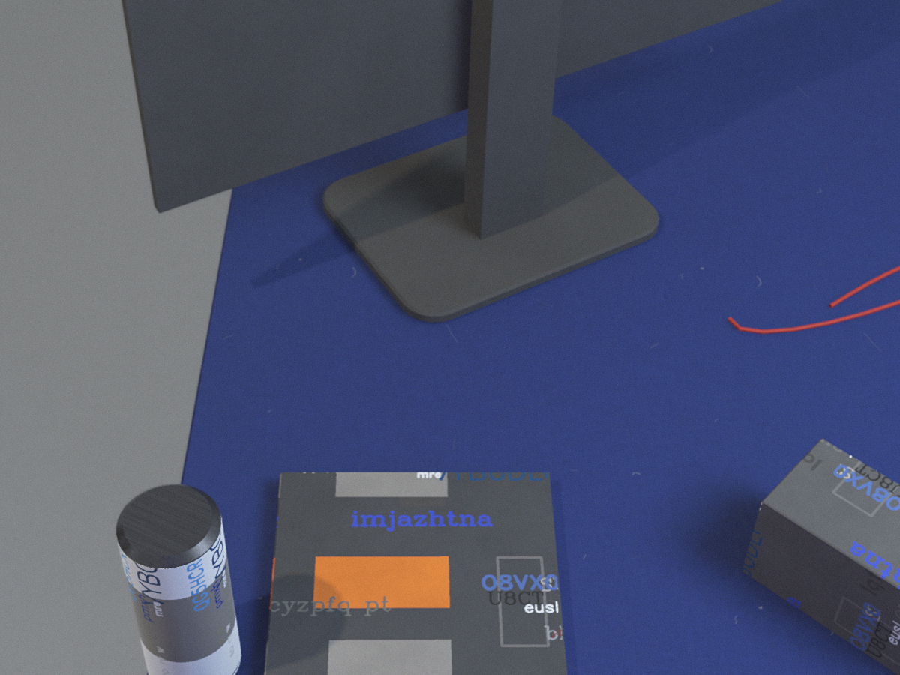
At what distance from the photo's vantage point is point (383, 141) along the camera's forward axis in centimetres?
116.6

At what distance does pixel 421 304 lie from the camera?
1020 millimetres

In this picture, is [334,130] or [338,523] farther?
[334,130]

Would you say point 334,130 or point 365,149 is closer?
point 334,130

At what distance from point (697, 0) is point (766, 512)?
0.423 metres

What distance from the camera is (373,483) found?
2.958ft

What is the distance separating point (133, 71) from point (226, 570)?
30.5 cm

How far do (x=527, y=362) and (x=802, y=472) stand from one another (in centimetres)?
22.5

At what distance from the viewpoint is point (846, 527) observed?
0.816m

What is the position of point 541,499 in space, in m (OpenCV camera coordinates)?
(0.057, 0.101, 0.896)

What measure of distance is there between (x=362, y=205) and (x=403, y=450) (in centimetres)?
23.6

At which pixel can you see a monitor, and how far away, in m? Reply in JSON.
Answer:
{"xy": [389, 77], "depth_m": 0.955}

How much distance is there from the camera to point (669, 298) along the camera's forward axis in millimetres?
1044

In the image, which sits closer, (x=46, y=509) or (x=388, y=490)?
(x=388, y=490)

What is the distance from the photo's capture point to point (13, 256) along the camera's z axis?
2392mm

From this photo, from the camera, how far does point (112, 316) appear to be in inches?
90.45

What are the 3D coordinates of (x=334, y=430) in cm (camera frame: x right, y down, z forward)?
(-7.6, 6.1, 94.9)

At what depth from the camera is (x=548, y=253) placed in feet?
3.479
